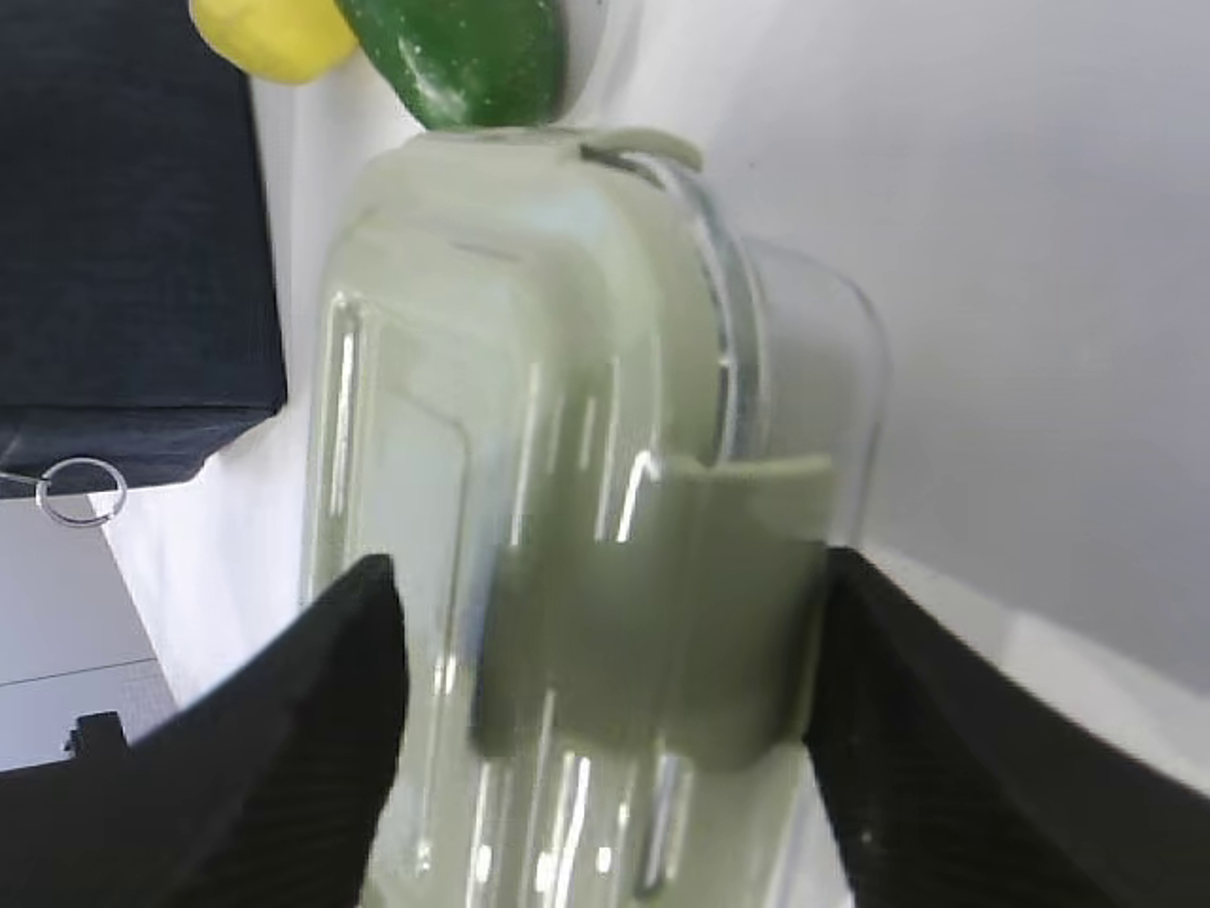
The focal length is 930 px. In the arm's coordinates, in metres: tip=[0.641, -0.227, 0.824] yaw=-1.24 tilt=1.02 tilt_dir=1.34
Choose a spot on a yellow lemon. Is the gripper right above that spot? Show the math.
Yellow lemon: pixel (278, 38)
Spot straight below the gripper: (600, 614)
Error right in the image ≈ -0.176 m
Error up in the image ≈ 0.145 m
Image right, in the arm's axes = (cos(yaw), sin(yaw)) = (cos(-1.24), sin(-1.24)) = (0.325, -0.946)
Image up, in the arm's axes = (-sin(yaw), cos(yaw)) = (0.946, 0.325)
Move = error right · image right + error up · image up = -0.176 · (0.325, -0.946) + 0.145 · (0.946, 0.325) = (0.080, 0.214) m
New position = tip + move = (0.641, -0.227) + (0.080, 0.214) = (0.721, -0.013) m
Distance to move = √(0.080² + 0.214²) = 0.228 m
Lined up (within 0.02 m)? 0.228 ≥ 0.02, so no
